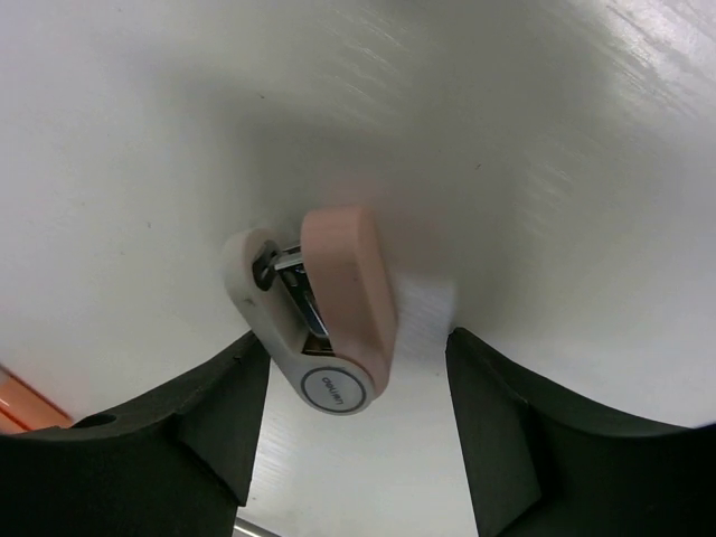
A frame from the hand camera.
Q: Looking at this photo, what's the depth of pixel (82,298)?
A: 176 mm.
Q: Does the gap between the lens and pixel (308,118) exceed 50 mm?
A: Yep.
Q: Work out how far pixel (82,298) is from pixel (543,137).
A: 177 mm.
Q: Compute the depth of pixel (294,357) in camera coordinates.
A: 133 mm.
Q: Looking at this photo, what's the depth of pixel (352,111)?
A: 111 mm.
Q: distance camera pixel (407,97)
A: 107 mm.
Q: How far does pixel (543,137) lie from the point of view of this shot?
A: 106 mm.
